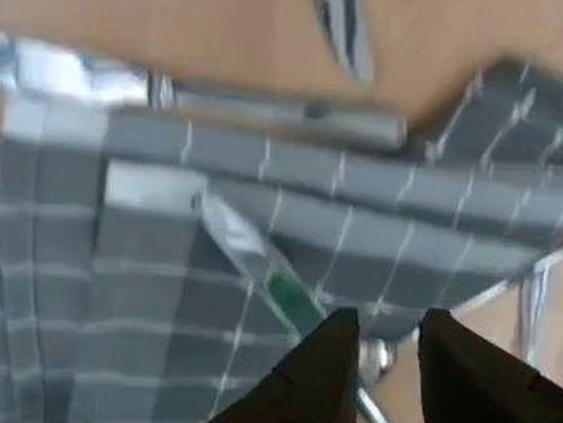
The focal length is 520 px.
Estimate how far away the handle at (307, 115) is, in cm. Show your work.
Physical size ≈ 11.4 cm
Opposite edges: (150, 85), (404, 134)
Size in the image = √((404 - 150)² + (134 - 85)²) = 259 px
Depth = focal length · physical size / size in the image = 520 · 11.4 / 259 = 22.9 cm
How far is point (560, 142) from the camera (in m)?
0.259
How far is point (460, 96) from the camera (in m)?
0.245
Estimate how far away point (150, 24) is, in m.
0.200
